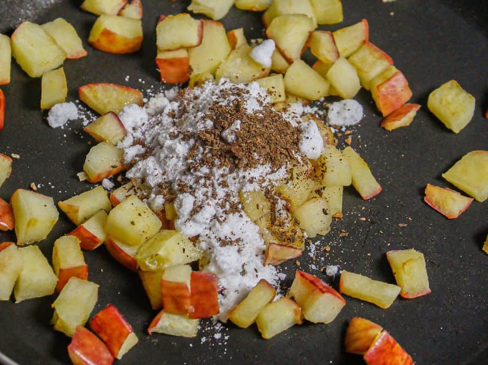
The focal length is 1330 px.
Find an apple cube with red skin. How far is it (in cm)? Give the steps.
Location: (315, 298)
Edges: (295, 279), (336, 316)
Apparent size = √((336 − 295)² + (316 − 279)²) = 55 px
Physical size ≈ 1.8 cm
Depth = focal length × physical size ÷ apparent size = 1330 × 1.8 ÷ 55 = 43.5 cm
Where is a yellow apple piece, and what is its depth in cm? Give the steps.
Location: (32, 215)
Edges: (29, 189), (35, 243)
Apparent size = √((35 − 29)² + (243 − 189)²) = 54 px
Physical size ≈ 1.9 cm
Depth = focal length × physical size ÷ apparent size = 1330 × 1.9 ÷ 54 = 46.8 cm
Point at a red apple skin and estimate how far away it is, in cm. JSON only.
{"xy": [90, 354], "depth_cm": 43.4}
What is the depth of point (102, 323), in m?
0.44
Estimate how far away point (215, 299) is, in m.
0.44
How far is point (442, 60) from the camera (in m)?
0.53
